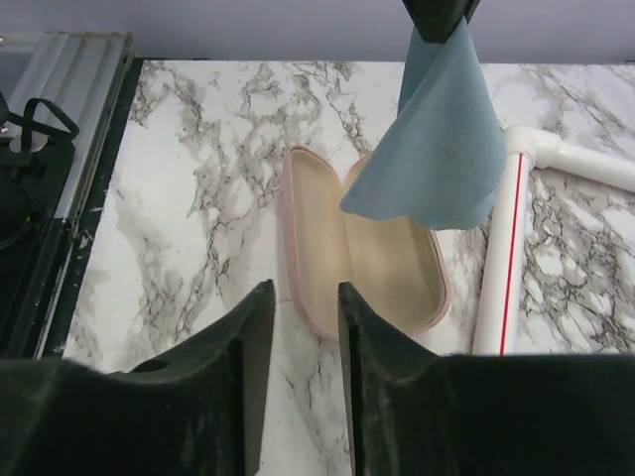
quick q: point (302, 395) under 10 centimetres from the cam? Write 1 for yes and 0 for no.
0
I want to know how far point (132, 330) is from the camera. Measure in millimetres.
258 millimetres
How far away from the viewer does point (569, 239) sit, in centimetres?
32.9 centimetres
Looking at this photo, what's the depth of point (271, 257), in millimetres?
298 millimetres
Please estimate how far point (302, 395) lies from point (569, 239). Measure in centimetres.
25.9 centimetres
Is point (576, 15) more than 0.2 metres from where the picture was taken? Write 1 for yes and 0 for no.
1
